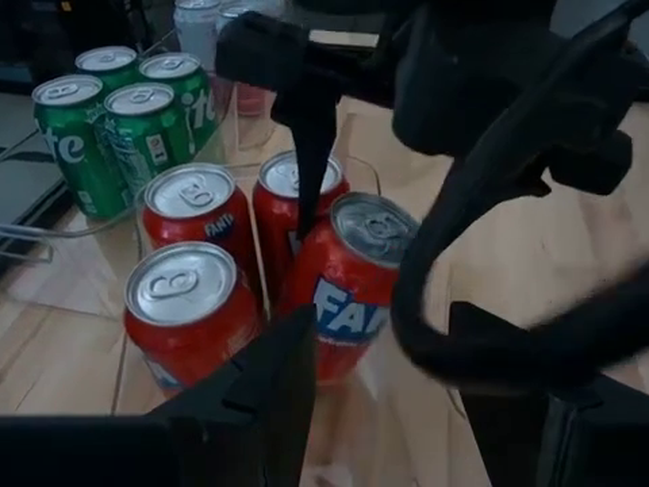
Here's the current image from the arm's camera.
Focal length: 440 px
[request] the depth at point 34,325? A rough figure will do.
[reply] Approximately 36 cm.
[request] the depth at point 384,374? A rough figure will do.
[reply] Approximately 32 cm.
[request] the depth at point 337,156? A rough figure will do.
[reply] Approximately 52 cm.
